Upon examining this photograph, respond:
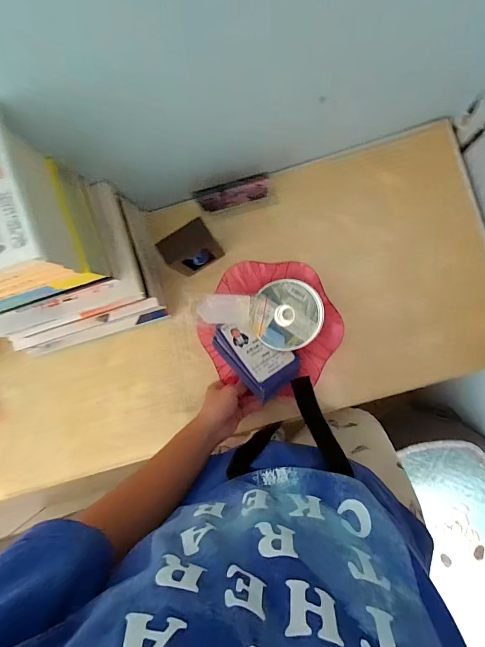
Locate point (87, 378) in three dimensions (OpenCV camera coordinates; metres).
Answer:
(-0.284, 0.102, 0.662)

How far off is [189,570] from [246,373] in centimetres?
33.2

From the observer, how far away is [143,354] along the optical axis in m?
0.652

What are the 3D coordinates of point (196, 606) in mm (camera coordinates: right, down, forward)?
(-26, 170, 213)

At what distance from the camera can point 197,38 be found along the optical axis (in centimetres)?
63.4

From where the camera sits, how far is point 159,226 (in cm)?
64.2

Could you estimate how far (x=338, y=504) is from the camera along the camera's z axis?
335mm

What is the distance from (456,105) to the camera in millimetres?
635

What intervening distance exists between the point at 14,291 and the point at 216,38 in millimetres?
594

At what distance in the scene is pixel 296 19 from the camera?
669 mm

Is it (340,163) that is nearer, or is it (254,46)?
(340,163)

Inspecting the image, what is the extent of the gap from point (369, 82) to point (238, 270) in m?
0.519

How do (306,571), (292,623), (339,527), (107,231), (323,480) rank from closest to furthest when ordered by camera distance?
1. (292,623)
2. (306,571)
3. (339,527)
4. (323,480)
5. (107,231)

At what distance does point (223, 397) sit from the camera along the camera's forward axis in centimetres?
52.9

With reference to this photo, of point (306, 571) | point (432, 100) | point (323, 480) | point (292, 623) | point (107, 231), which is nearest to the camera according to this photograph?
point (292, 623)

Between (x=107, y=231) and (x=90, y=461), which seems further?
(x=90, y=461)

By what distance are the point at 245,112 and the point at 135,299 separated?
48.1 cm

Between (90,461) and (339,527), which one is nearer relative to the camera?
(339,527)

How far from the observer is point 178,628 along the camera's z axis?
198 millimetres

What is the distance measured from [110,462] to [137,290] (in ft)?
1.129

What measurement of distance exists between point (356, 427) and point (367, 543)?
0.393 m

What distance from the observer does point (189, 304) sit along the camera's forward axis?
1.865 ft

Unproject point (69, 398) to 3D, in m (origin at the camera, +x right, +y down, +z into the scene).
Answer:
(-0.325, 0.141, 0.680)
